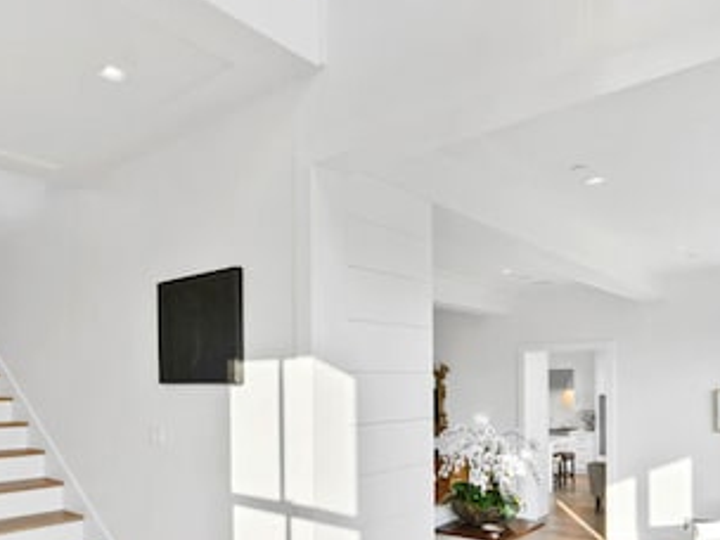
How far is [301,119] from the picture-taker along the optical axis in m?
2.84

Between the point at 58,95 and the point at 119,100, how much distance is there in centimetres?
27

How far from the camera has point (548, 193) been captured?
4.62 m

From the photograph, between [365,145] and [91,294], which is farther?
[91,294]

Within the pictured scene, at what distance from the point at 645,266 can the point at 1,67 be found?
6.36 metres

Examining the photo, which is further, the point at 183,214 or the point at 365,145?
the point at 183,214

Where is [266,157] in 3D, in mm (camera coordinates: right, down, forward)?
(-438, -485, 2944)

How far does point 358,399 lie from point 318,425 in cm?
27

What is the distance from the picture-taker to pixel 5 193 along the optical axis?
474cm

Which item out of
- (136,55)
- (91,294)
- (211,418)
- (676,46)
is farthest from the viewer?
(91,294)

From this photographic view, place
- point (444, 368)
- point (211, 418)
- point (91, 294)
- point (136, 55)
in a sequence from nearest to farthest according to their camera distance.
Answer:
point (136, 55), point (211, 418), point (91, 294), point (444, 368)

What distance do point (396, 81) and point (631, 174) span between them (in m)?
2.25

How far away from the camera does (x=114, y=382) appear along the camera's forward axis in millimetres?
3561

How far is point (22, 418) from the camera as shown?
4378 millimetres

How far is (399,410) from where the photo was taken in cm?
316

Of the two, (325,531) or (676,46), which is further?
(325,531)

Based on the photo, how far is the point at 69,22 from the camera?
2.27m

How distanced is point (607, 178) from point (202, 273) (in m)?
2.61

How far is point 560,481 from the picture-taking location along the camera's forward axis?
39.1ft

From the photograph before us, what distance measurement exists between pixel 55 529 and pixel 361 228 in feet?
8.33

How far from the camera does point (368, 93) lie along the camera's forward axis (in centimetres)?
261

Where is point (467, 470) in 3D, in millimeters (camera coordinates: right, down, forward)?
(856, 1682, 5451)

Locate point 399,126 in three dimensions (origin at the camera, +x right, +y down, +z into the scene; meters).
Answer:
(0.12, -0.51, 2.54)
